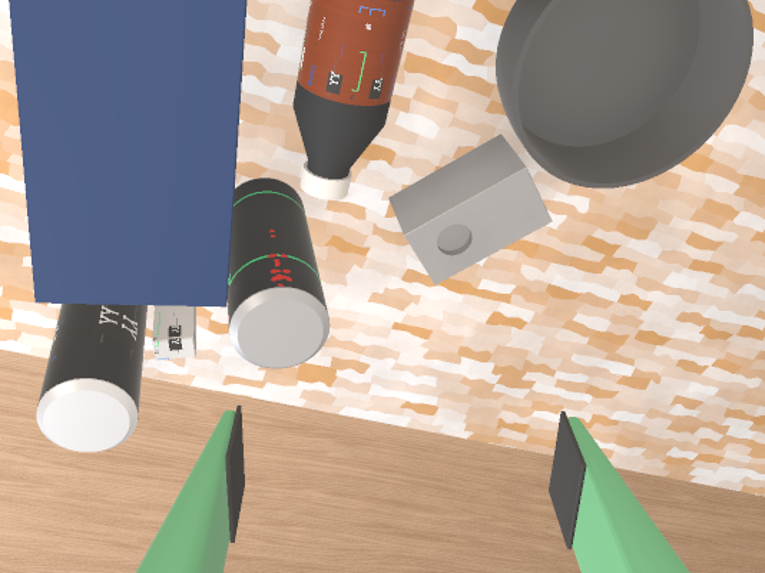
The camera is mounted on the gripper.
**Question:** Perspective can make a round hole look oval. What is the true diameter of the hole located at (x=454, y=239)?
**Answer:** 0.02 metres

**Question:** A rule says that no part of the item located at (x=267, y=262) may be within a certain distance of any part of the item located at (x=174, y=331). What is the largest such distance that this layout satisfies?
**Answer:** 0.05 metres

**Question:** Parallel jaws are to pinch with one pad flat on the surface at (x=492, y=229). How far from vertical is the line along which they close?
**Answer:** 0°

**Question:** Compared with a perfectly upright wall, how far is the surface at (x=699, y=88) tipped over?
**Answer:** 8°

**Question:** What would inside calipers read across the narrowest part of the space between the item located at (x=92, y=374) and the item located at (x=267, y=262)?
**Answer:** 0.06 metres

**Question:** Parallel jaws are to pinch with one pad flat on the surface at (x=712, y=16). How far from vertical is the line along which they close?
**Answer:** 81°

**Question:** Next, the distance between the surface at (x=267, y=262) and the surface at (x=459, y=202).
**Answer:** 0.13 metres

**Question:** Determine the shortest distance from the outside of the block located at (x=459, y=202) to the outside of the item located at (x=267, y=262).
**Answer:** 0.06 metres

